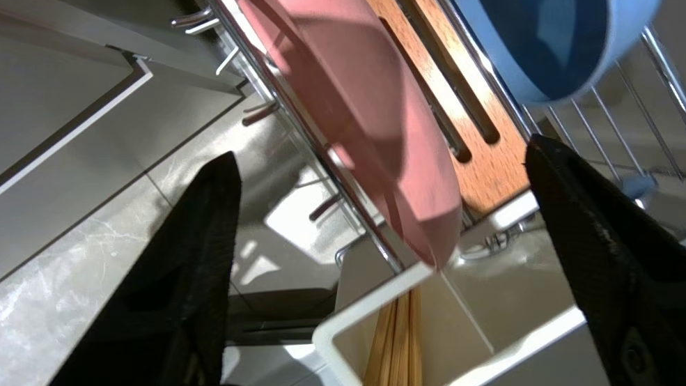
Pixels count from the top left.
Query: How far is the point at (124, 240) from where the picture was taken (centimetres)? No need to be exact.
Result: The camera is 85 centimetres from the point at (124, 240).
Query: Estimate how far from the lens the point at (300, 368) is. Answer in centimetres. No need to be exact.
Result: About 62 centimetres.
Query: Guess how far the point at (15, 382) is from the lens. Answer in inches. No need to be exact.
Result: Maybe 35 inches.
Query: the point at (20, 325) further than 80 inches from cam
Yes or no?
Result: no
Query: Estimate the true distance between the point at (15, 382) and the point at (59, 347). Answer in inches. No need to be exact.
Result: Straight line: 5 inches.
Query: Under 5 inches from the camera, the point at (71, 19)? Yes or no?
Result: no
